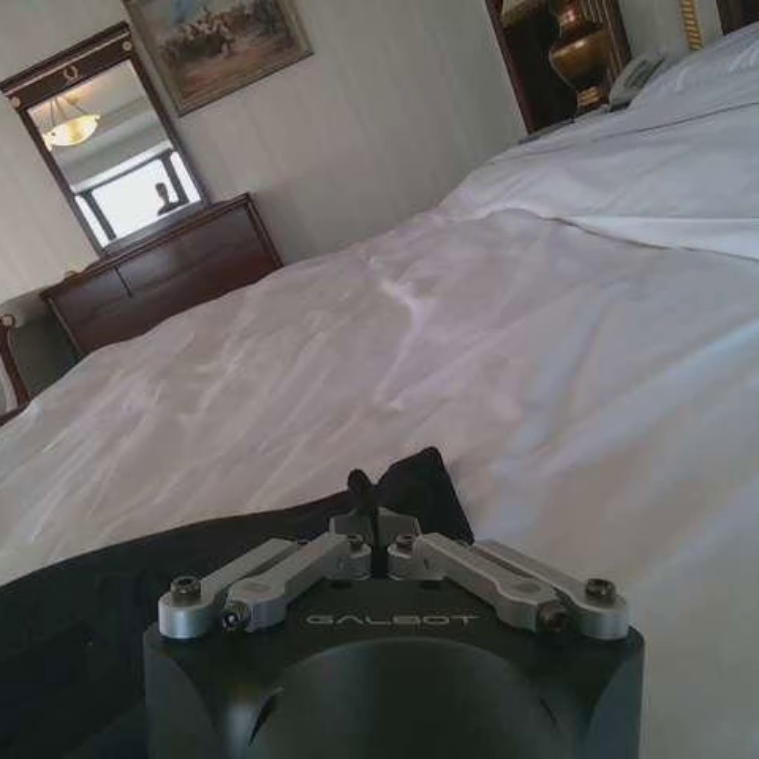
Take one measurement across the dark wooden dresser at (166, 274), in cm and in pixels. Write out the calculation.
Physical span ≈ 113.3 cm
Endpoints: (62, 324), (265, 229)
Span in pixels = √((265 - 62)² + (324 - 229)²) = 224 px
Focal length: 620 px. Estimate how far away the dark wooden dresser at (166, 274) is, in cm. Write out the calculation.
Depth = focal length × physical span / span in pixels = 620 × 113.3 / 224 = 313.6 cm
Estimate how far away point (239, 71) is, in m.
3.283
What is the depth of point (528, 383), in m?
0.443
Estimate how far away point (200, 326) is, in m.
1.318
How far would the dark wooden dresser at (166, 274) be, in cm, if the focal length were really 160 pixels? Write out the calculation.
Depth = focal length × physical span / span in pixels = 160 × 113.3 / 224 = 80.9 cm
